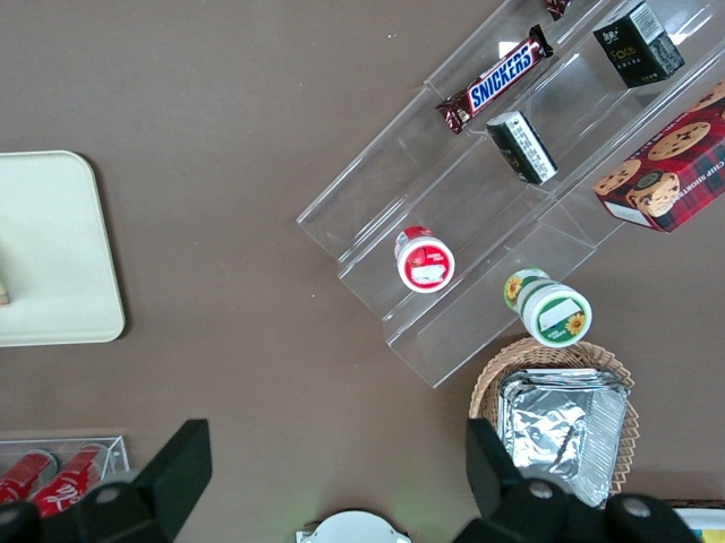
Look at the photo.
Which object lies further away from the lens, point (315, 352) or point (276, 41)?
Looks like point (315, 352).
the depth at point (290, 117) in centimeters?
It's roughly 54.0 cm from the lens.
Point (314, 448) to point (276, 41), how far in centimeters?
It comes to 55.4 cm.
Would you say point (128, 214) sits under 90 cm away from the camera?
yes
Report the depth value at point (128, 338). In centimeters, please.
About 62.3 cm from the camera.
Kindly provide the distance between point (315, 352) and point (290, 117). In centimeters, please.
Roughly 31.3 cm.
What's the distance to point (418, 29) from the camera position in centimeters?
51.5 cm, roughly.
